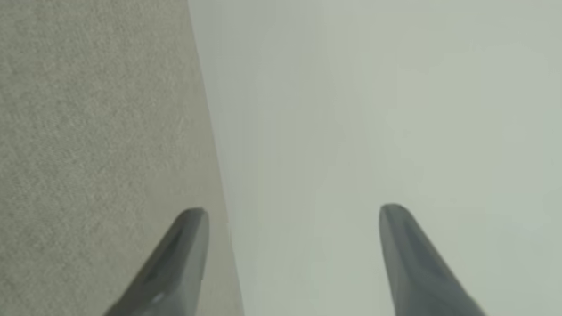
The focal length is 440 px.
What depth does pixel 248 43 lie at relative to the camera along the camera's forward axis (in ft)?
2.010

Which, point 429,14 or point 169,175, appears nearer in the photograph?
point 169,175

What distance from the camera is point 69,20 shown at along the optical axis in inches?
7.93

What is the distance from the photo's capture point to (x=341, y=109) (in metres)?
0.645

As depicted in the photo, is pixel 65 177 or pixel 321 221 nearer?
pixel 65 177

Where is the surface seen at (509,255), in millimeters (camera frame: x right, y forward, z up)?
(408, 739, -174)

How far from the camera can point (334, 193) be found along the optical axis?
2.383 ft

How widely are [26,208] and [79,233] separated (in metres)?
0.035

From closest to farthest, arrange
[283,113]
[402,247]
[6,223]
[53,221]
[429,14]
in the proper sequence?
[402,247] < [6,223] < [53,221] < [429,14] < [283,113]

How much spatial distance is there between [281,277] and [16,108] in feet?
2.393

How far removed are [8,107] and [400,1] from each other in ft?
1.638

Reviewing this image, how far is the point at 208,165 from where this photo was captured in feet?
1.287

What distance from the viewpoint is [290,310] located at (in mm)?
892

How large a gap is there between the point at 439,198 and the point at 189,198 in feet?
1.612

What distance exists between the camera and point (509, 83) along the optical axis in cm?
59.1

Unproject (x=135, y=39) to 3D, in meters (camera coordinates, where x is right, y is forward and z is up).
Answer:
(-0.083, 0.263, 0.068)

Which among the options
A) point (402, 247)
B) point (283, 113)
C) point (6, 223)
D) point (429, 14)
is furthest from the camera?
point (283, 113)

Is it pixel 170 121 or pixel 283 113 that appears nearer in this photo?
pixel 170 121

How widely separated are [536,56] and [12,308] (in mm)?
629

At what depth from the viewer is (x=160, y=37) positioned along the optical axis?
0.967 feet

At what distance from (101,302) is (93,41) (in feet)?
0.422

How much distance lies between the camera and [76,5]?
20.5cm

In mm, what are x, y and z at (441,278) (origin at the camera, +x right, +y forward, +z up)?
(30, 78, -22)
